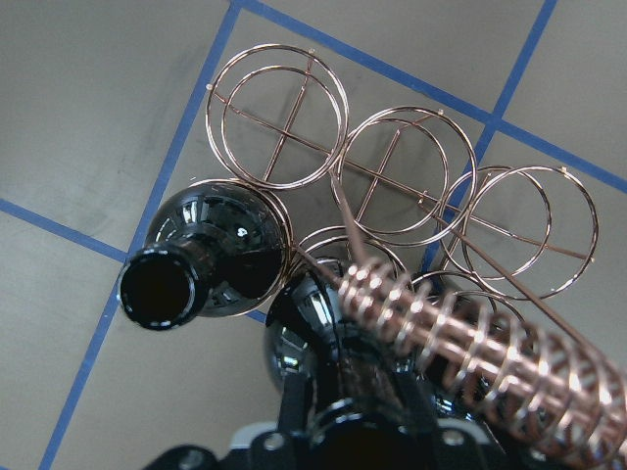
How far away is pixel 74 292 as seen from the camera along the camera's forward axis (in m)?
0.401

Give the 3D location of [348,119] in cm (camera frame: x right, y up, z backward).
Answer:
(2.2, 8.6, -34.6)

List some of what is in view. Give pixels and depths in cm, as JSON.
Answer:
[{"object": "twisted handle", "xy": [471, 342], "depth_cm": 16.3}, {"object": "held bottle", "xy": [314, 342], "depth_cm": 17.8}]

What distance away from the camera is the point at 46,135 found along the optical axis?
0.381m

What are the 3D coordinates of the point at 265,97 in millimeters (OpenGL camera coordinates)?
(-46, 113, -380)

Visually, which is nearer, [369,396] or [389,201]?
[369,396]

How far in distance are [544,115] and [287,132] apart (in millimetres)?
219

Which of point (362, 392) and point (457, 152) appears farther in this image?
point (457, 152)

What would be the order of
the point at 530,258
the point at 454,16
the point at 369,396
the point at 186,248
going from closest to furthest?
1. the point at 369,396
2. the point at 186,248
3. the point at 454,16
4. the point at 530,258

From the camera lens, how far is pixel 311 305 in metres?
0.193

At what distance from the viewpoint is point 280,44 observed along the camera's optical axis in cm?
37.4

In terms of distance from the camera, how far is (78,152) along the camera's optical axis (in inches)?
15.11

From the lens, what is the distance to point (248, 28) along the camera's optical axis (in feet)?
1.220

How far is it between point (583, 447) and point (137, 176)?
0.364 m

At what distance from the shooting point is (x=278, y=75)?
1.239 feet

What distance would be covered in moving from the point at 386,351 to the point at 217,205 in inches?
4.46

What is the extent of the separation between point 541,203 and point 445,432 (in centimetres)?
33.5

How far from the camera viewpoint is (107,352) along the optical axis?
0.409 meters
